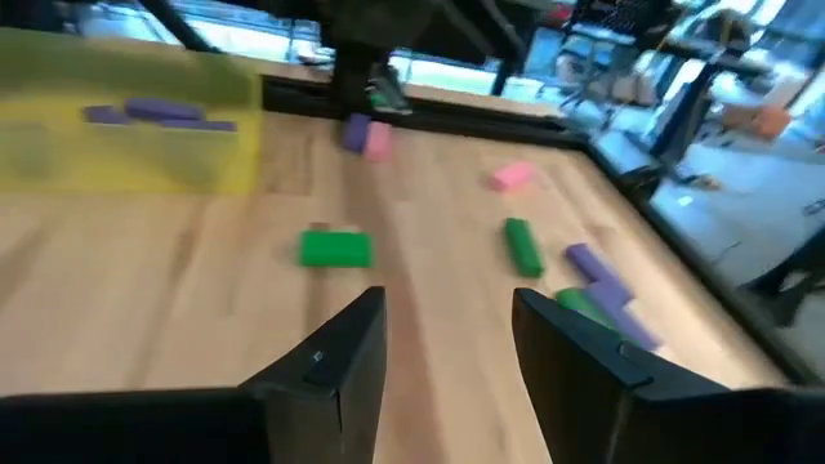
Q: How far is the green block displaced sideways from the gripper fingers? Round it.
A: About 0.08 m to the left.
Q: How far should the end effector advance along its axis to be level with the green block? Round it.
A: Still 0.23 m.
